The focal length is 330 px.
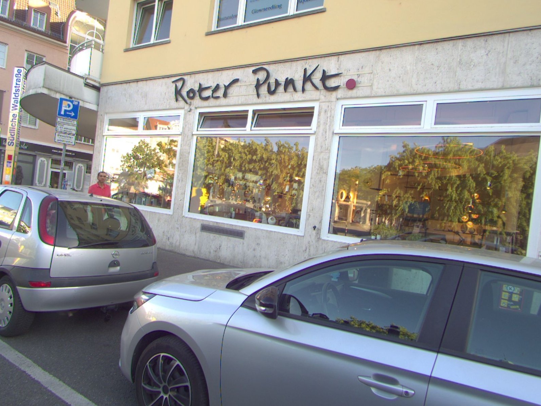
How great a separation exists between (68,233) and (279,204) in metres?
9.35

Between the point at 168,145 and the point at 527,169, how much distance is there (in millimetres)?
13355

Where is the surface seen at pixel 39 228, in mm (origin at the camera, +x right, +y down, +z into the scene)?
(-2187, 232, 3093)

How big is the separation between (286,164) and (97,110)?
21.3 feet

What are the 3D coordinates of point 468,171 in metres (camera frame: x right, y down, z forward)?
(7.40, -1.13, 12.68)

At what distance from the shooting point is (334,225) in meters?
6.79

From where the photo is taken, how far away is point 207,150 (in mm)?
8689

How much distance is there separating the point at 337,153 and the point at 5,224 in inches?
204

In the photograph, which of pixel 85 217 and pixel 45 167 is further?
pixel 45 167

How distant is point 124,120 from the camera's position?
35.5ft

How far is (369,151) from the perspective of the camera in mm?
11508

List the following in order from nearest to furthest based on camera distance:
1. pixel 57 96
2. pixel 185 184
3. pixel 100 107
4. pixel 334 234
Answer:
pixel 334 234, pixel 185 184, pixel 57 96, pixel 100 107

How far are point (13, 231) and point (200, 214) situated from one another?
509 centimetres

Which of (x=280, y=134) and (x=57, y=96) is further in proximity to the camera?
(x=57, y=96)

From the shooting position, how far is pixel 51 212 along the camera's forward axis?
3.29 meters

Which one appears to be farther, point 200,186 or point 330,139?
point 200,186

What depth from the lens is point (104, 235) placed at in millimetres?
3569

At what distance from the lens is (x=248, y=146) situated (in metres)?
15.3

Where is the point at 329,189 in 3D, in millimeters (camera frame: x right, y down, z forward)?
(1128, -241, 6473)

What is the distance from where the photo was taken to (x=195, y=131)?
8182mm

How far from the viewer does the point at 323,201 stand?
6.48 metres

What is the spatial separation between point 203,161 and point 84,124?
6851 mm

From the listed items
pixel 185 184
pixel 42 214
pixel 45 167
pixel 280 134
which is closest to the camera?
pixel 42 214
